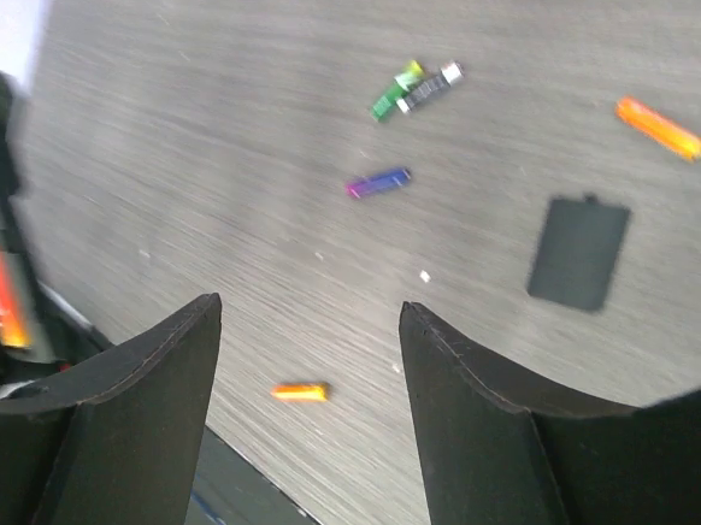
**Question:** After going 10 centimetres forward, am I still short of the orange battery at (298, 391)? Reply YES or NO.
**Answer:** NO

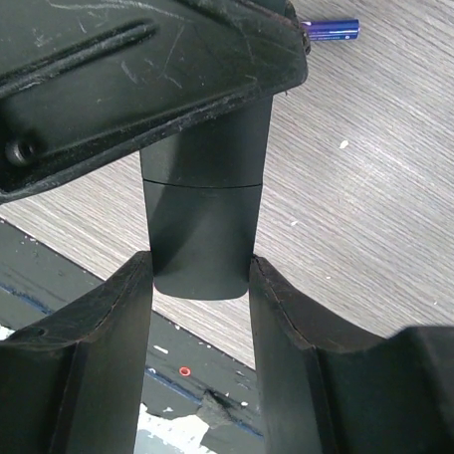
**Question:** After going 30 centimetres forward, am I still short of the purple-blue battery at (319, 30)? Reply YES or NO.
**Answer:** NO

